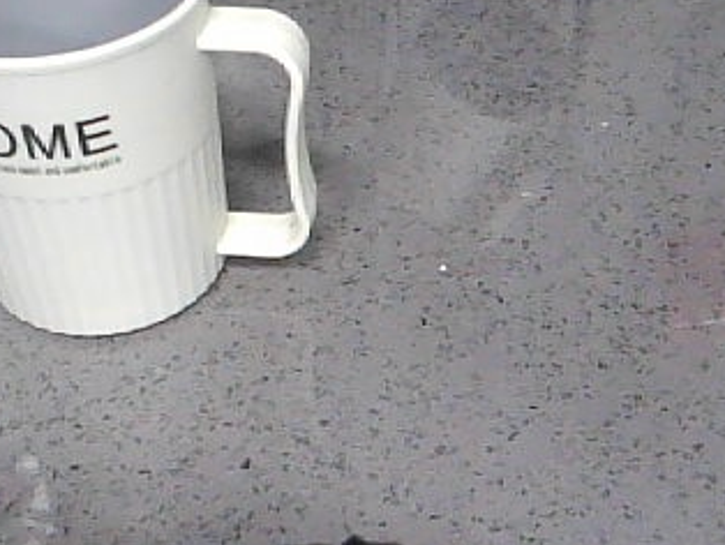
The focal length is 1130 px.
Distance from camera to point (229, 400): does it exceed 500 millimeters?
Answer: no
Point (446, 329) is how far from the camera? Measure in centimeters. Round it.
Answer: 34 centimeters
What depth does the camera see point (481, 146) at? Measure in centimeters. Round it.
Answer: 40 centimeters
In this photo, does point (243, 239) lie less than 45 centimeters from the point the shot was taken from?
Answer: yes
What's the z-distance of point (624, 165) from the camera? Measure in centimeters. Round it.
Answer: 40 centimeters
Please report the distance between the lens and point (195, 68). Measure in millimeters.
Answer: 299 millimeters
